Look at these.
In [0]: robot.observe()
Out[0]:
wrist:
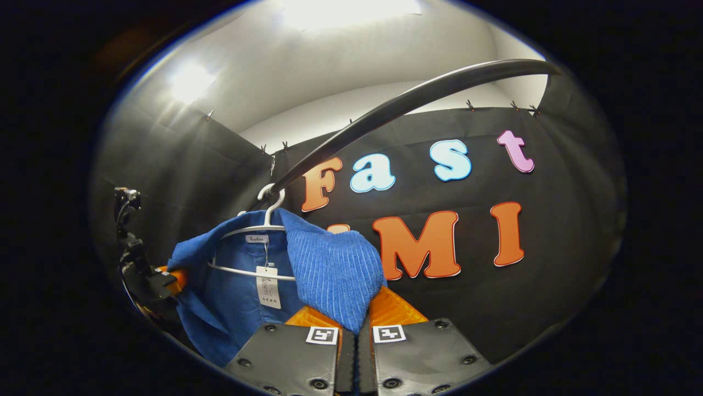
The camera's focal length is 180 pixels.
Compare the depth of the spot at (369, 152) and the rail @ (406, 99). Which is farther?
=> The spot at (369, 152).
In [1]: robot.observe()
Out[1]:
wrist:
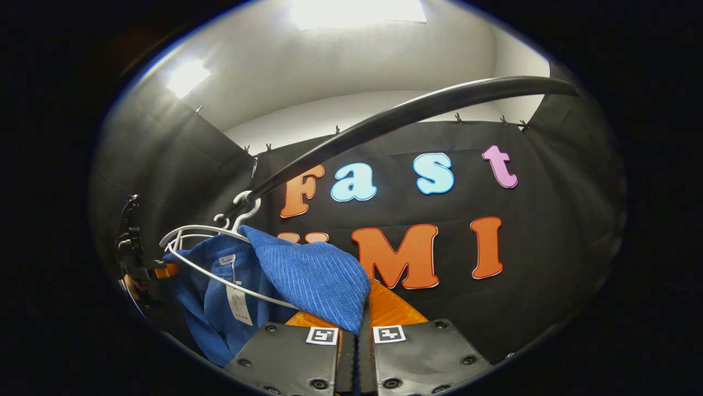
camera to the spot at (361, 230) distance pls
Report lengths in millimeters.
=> 825 mm.
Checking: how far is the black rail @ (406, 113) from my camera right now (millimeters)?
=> 118 mm.
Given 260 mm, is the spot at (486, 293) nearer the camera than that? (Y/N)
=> N.
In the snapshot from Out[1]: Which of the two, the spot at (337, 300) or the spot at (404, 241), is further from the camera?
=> The spot at (404, 241).
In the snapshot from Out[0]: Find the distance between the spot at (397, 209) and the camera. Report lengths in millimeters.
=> 820 mm.
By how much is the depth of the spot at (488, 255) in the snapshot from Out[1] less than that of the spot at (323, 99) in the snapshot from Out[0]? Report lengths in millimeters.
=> 1332 mm.
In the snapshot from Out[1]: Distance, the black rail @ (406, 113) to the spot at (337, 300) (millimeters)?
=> 163 mm.
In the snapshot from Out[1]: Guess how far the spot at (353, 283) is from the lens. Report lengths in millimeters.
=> 116 mm.
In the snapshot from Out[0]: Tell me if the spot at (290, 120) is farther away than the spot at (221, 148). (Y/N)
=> Y.
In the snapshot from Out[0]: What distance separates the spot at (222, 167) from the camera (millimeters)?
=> 973 mm.
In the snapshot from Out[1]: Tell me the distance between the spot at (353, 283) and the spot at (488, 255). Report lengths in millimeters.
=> 791 mm.
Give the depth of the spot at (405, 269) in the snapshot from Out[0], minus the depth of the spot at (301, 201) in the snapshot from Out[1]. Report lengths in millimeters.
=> -280 mm.
